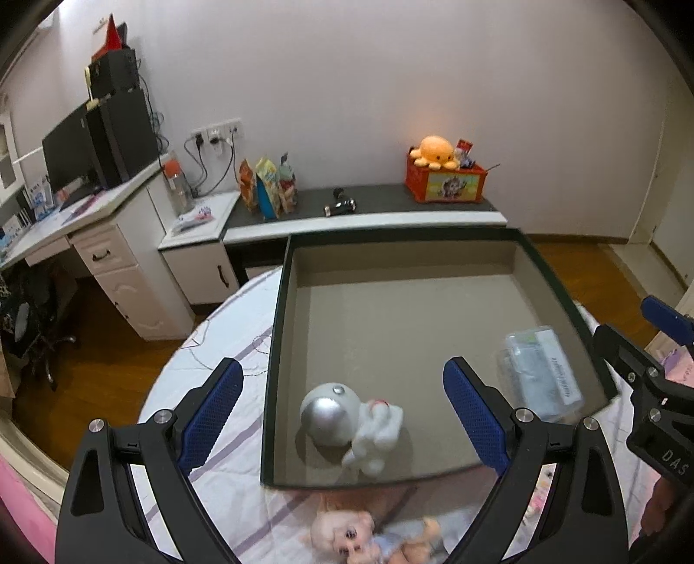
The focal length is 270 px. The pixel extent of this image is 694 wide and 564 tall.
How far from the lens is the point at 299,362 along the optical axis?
22.8cm

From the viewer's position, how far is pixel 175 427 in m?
0.060

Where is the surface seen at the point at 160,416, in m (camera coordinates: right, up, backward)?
(-0.056, -0.041, -0.062)

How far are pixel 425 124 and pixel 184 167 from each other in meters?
1.143

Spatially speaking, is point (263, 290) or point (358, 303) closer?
point (358, 303)

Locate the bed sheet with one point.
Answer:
(236,414)

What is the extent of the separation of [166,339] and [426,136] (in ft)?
5.178

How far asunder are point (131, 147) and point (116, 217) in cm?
33.2

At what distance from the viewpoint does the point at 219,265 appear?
1.002 m

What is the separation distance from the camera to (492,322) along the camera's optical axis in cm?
24.8

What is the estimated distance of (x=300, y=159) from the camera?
3.607 ft

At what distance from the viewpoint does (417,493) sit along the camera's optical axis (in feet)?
0.482

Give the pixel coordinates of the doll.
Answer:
(347, 538)

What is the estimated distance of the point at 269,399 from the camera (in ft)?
0.510

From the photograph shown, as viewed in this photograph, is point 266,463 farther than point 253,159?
No

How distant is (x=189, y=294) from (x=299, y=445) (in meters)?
1.143

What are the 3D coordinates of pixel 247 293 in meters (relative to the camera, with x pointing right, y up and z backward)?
(-0.110, -0.009, -0.303)

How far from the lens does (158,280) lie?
90.9 cm

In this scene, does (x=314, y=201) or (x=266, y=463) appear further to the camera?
(x=314, y=201)
